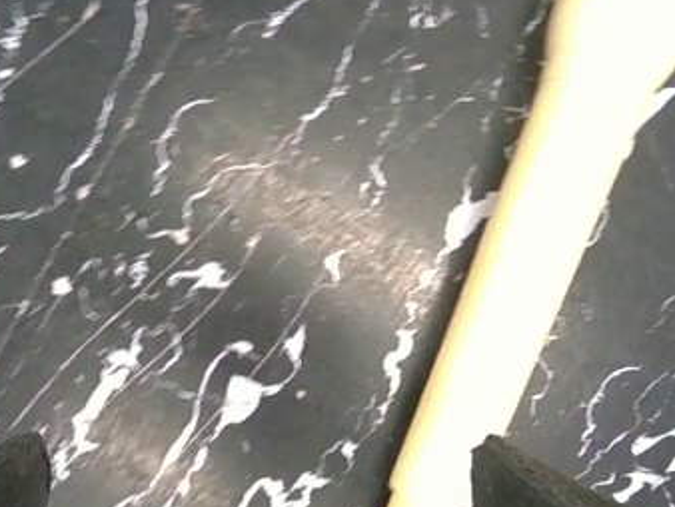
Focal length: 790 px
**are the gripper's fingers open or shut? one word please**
open

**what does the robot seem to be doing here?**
it looks like the gripper is moving in to pick up the long pale yellow object, though it's hard to be sure from one photo.

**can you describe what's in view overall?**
a dark, marble-patterned surface with white veins fills most of the view. a long, pale yellow object runs diagonally down the right side, looking very bright and washed out. two dark gripper fingertips poke in along the bottom edge.

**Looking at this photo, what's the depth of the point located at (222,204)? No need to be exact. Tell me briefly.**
Roughly 29 centimeters.

